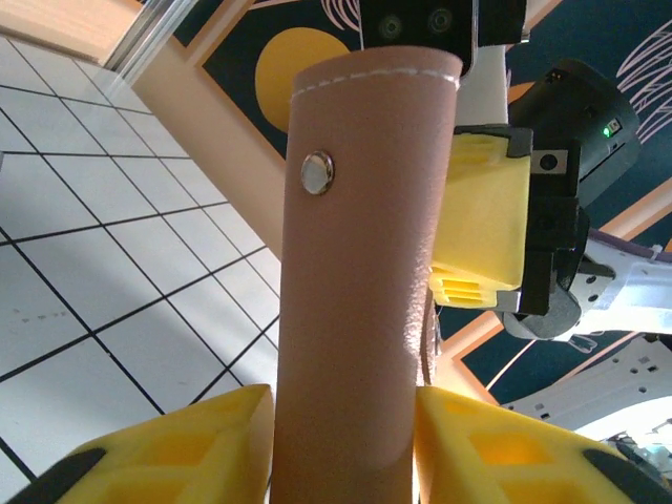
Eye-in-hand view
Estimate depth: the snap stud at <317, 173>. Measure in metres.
around 0.075m

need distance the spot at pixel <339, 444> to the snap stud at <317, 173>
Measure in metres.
around 0.049m

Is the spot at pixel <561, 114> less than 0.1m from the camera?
no

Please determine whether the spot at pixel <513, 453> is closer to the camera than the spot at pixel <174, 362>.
yes

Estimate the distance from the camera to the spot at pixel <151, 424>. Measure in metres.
around 0.072m

